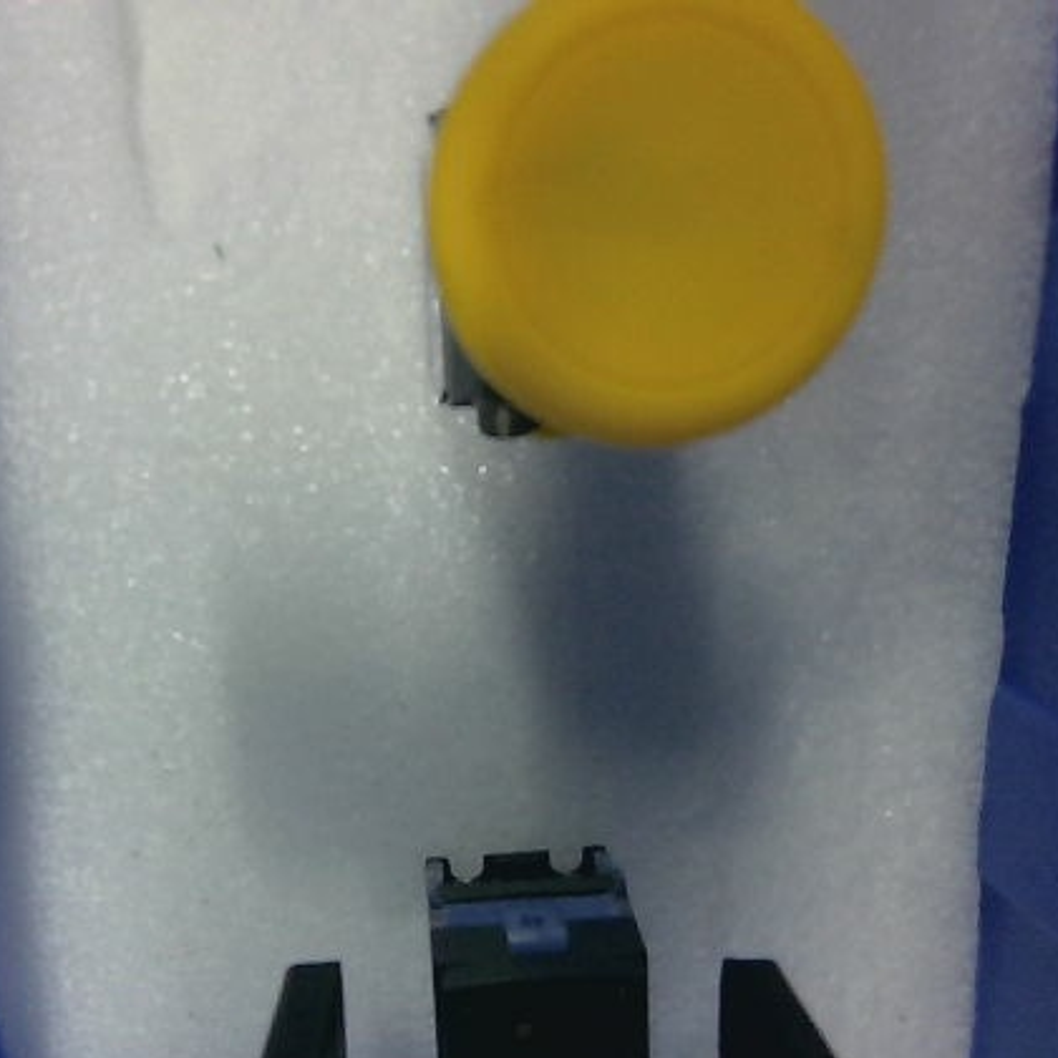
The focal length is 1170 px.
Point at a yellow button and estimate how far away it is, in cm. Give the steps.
Pixel: (658, 175)
Edge pixels: (429, 222), (882, 222)
Size in pixels = 882 - 429 = 453 px
Actual size: about 3.7 cm
Distance = focal length * actual size / size in pixels = 1170 * 3.7 / 453 = 9.6 cm
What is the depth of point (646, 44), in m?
0.09
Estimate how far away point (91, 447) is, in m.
0.17
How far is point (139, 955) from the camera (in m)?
0.19
